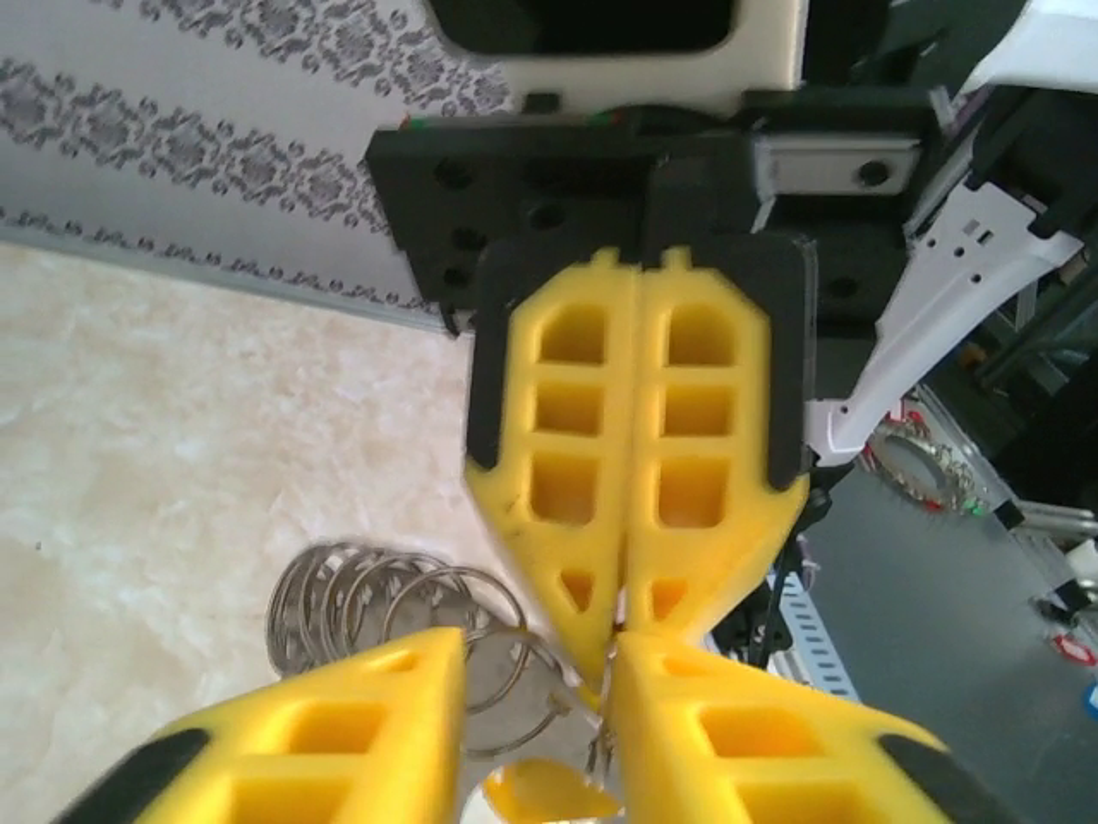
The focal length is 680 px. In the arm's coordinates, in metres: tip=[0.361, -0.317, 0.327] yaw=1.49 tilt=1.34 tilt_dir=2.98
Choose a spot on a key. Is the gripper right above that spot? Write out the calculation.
Key: pixel (549, 797)
Going straight down, the gripper lands at: (505, 714)
Offset right in the picture ≈ 0.012 m
Offset up in the picture ≈ -0.006 m
Picture right, in the arm's axes = (cos(yaw), sin(yaw)) = (cos(1.49), sin(1.49)) = (0.081, 0.997)
Picture up, in the arm's axes = (-sin(yaw), cos(yaw)) = (-0.997, 0.081)
Move = offset right × picture right + offset up × picture up = 0.012 × (0.081, 0.997) + (-0.006) × (-0.997, 0.081) = (0.007, 0.011) m
Target = tip + move = (0.361, -0.317) + (0.007, 0.011) = (0.368, -0.306) m
Length of the move = √(0.007² + 0.011²) = 0.013 m
Lined up (within 0.02 m)? 0.013 < 0.02, so yes
